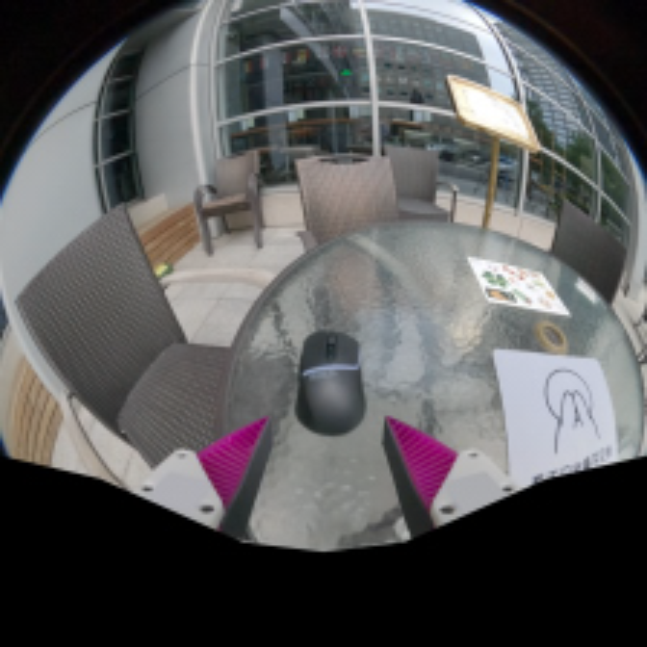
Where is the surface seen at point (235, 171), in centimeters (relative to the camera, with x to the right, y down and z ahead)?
(-94.4, -160.6, 221.9)

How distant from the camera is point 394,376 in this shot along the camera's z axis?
25.3cm

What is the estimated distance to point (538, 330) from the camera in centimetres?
27.8

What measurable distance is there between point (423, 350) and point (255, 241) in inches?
89.75

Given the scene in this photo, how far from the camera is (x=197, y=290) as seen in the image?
1865 millimetres

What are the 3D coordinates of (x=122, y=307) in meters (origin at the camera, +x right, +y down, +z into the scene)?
(-0.621, -0.046, 0.590)

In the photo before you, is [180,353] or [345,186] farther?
[345,186]

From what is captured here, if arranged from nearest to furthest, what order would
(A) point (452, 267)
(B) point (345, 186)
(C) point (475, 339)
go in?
(C) point (475, 339)
(A) point (452, 267)
(B) point (345, 186)

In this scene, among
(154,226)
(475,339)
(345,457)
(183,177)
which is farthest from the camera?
(183,177)

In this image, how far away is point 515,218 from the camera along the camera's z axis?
207.7cm

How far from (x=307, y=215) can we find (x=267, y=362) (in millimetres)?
974

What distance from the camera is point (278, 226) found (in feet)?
9.046

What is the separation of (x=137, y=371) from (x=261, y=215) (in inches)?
95.19

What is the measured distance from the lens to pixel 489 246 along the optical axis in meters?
0.492

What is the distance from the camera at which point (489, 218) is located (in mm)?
902

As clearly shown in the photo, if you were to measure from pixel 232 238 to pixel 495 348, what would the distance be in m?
2.862

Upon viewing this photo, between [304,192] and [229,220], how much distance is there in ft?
6.827

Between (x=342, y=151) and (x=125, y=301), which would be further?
(x=342, y=151)

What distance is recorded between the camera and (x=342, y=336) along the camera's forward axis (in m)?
0.264

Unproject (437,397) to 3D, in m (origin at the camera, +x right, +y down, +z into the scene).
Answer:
(0.114, 0.075, 0.229)

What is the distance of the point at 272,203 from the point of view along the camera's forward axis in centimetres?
260.2

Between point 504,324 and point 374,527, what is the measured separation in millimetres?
310
